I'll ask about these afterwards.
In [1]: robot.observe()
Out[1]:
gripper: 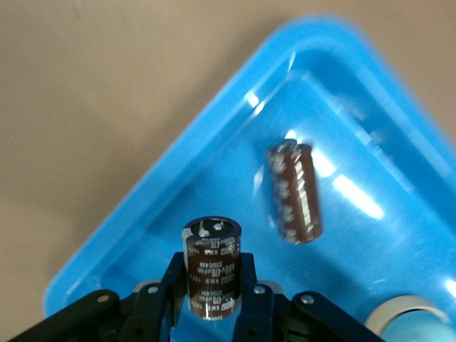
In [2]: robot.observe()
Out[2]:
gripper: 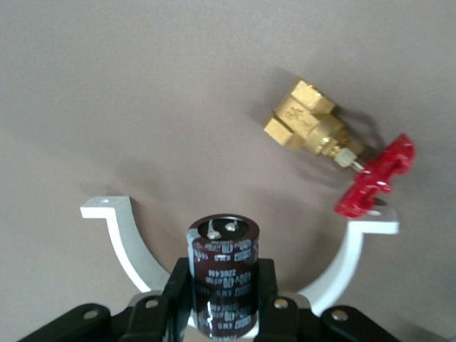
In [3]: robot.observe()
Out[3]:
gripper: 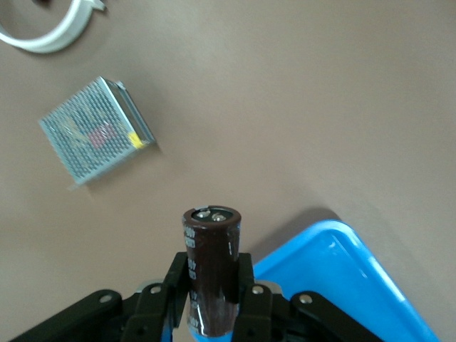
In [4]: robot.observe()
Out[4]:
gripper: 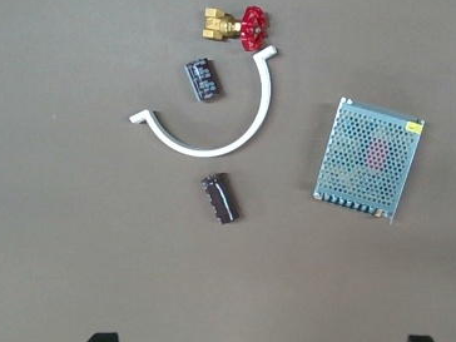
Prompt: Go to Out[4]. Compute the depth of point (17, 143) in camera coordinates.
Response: Approximately 0.682 m

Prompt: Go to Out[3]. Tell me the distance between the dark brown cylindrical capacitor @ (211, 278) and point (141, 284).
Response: Approximately 0.330 m

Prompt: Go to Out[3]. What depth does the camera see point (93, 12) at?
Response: Approximately 0.376 m

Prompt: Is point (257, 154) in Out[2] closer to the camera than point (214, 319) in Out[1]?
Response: No

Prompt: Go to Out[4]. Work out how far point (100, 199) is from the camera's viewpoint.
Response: Approximately 0.672 m

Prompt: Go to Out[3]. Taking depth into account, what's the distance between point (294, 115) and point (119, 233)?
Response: Approximately 0.302 m

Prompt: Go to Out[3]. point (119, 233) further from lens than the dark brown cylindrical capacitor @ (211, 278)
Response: Yes

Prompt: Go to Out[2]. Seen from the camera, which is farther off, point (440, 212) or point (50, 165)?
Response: Point (50, 165)

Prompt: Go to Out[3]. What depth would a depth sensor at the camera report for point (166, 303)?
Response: Approximately 0.109 m

